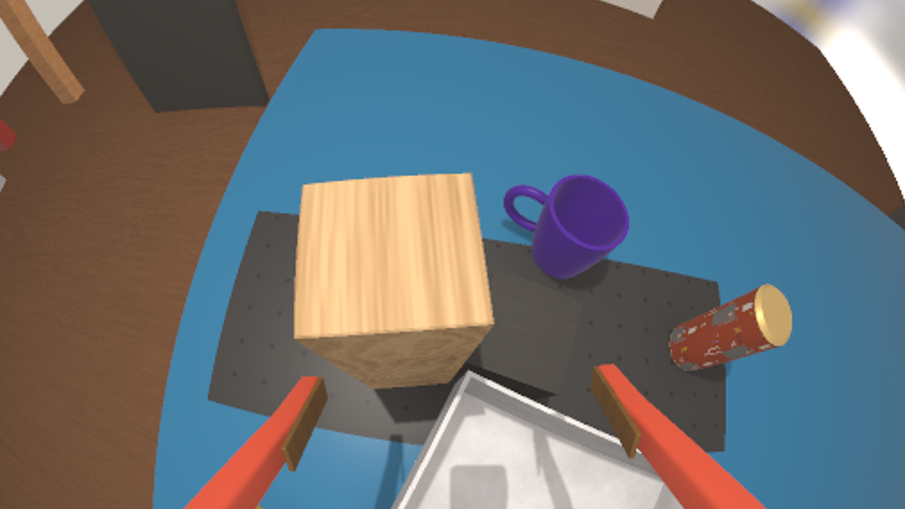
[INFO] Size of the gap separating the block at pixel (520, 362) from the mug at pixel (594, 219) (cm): 3.8 cm
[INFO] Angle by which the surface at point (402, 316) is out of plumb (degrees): 90°
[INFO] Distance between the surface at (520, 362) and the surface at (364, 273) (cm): 17.1 cm
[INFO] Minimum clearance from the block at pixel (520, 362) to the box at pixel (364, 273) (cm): 0.5 cm
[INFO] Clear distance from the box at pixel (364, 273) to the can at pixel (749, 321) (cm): 23.2 cm
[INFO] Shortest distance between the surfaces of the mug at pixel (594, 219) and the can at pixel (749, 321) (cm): 11.4 cm
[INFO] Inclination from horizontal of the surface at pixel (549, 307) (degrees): 0°
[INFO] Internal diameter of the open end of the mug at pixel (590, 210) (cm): 6.7 cm
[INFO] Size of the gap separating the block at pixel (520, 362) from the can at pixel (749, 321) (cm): 13.2 cm
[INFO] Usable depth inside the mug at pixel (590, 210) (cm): 8.1 cm
